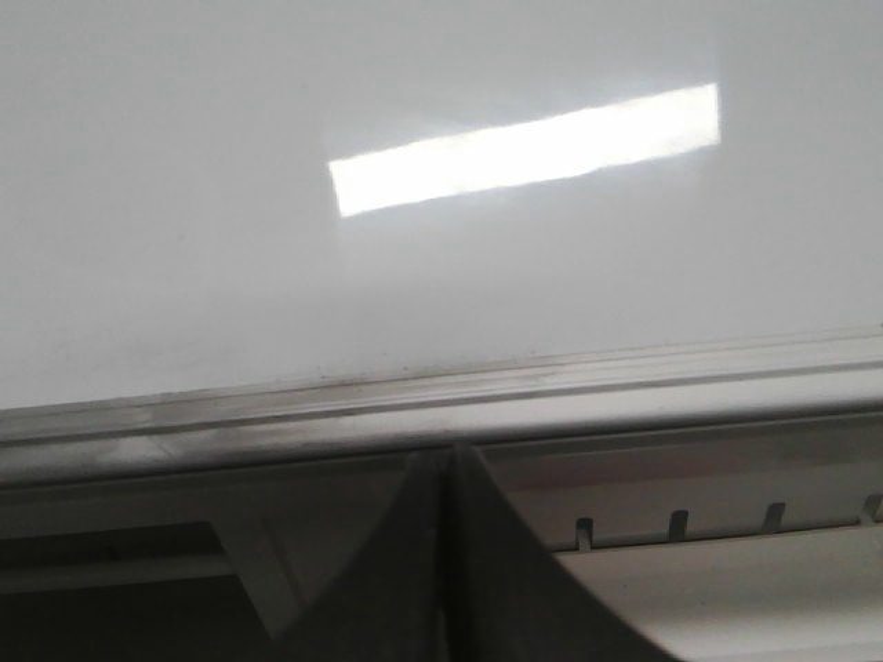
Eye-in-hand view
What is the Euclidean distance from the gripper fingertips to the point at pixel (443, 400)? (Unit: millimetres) about 63 mm
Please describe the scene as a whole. A smooth, light-coloured surface with a bright, slanted reflection fills the upper part of the view, bordered below by a scuffed, silvery edge. Beneath it is a dimmer area with a dark opening on the left and a pale strip with small slots on the right. A dark, blurred form, probably the gripper, rises from the bottom centre.
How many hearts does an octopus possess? Three hearts
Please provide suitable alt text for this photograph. A glossy pale panel reflects a bright strip of light above a metallic edge.
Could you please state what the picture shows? The picture shows a close view of a shiny whitish surface with a metallic-looking border, beneath which are a darker structure and a row of small slots.
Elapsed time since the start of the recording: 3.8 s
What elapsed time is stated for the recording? The stated elapsed time is 3.8 seconds.
